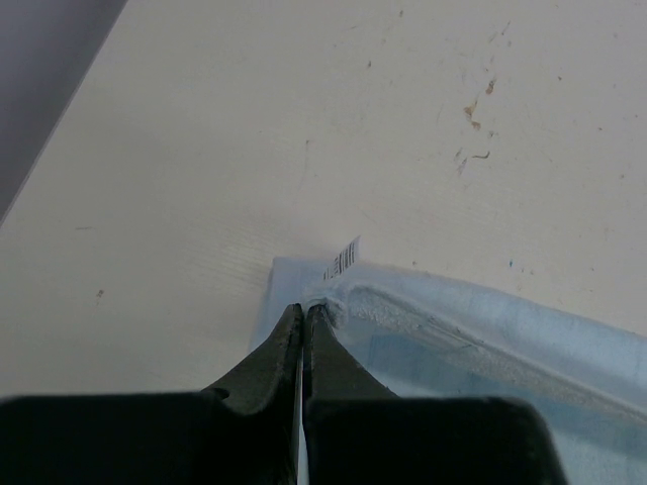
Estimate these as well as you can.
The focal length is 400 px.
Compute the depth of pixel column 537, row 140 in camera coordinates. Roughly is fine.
approx. 33 centimeters
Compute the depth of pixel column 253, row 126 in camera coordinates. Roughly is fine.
approx. 31 centimeters
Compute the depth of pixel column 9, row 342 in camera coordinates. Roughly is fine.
approx. 25 centimeters
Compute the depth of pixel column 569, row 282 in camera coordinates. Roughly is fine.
approx. 31 centimeters
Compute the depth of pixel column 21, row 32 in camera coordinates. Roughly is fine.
approx. 28 centimeters
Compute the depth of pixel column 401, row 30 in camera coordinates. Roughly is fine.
approx. 34 centimeters
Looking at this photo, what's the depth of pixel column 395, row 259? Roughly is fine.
approx. 29 centimeters
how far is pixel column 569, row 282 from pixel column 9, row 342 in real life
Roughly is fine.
approx. 40 centimeters
